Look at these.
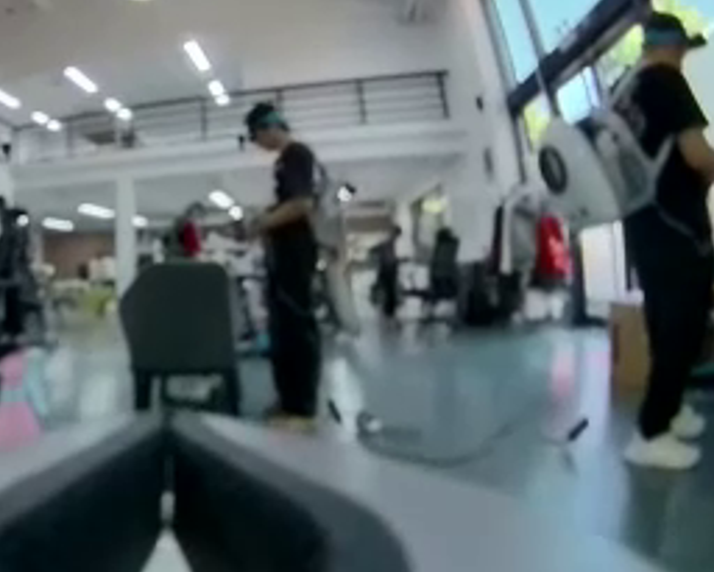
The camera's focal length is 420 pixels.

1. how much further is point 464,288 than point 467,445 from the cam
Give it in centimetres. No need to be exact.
Approximately 341 centimeters
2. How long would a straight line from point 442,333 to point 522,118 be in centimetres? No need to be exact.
Approximately 259 centimeters
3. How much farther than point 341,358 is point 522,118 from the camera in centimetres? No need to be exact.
Approximately 119 centimeters
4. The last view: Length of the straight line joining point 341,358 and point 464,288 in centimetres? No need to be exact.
Approximately 210 centimeters
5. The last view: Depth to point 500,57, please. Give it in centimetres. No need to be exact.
Approximately 498 centimeters
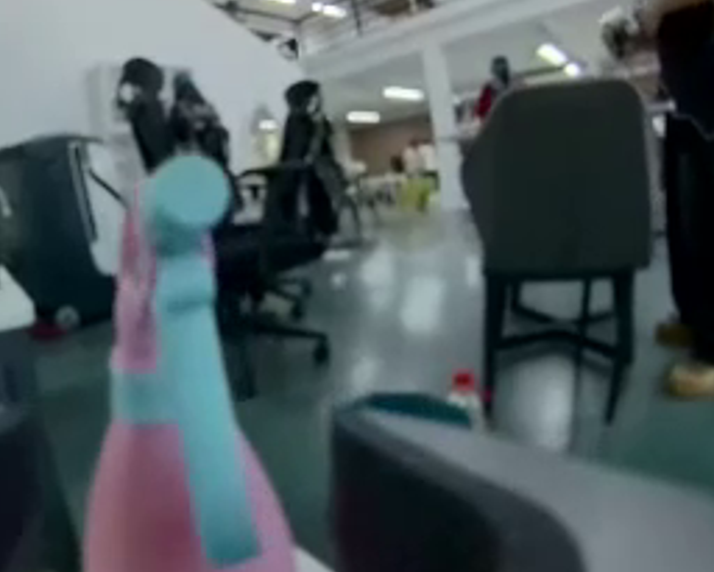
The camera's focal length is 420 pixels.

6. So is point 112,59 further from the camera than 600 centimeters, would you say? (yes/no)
No
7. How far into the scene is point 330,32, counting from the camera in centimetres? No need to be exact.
Approximately 652 centimeters
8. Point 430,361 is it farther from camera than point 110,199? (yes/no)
No
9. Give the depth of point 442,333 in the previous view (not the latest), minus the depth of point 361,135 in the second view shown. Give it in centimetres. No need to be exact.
-252 centimeters
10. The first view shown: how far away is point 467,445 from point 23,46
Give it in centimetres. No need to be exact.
Approximately 804 centimeters
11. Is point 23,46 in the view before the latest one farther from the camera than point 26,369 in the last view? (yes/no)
Yes
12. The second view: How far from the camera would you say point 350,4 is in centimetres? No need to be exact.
Approximately 607 centimeters
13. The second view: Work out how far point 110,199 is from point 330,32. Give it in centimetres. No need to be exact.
Approximately 606 centimeters
